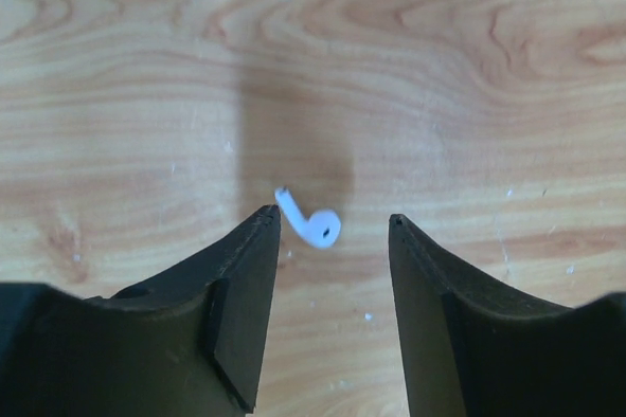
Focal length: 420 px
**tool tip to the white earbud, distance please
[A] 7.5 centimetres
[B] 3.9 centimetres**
B

